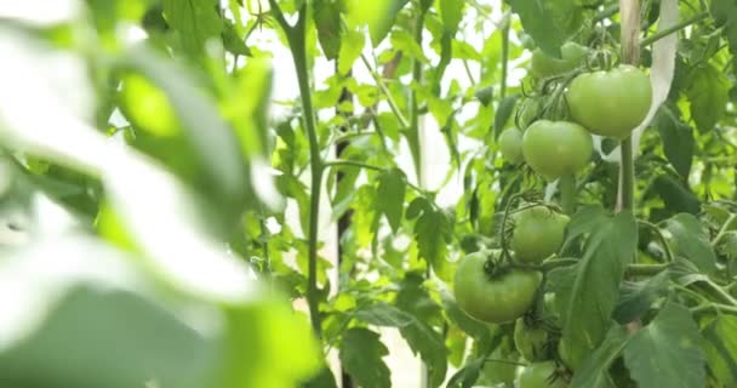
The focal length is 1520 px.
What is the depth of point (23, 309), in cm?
63.0
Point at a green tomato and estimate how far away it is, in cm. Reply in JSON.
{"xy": [610, 101], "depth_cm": 137.6}
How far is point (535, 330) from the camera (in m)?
1.533
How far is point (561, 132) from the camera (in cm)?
140.5
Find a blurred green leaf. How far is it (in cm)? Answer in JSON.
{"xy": [594, 281], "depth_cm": 139.1}
